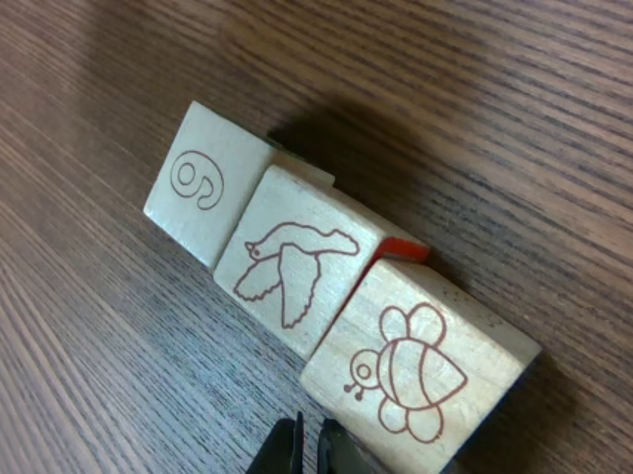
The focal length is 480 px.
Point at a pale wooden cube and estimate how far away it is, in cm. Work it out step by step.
Pixel: (418, 362)
Endpoints: (343, 309), (481, 421)
Size in the image = sqrt((481 - 343)^2 + (421 - 309)^2) = 178 px
True size ≈ 2.9 cm
Depth = focal length * true size / size in the image = 480 * 2.9 / 178 = 7.8 cm
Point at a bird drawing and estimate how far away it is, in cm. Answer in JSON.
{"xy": [286, 252], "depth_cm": 9.5}
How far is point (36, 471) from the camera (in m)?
0.185
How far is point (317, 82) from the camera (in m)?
0.129
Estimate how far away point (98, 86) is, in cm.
17.7
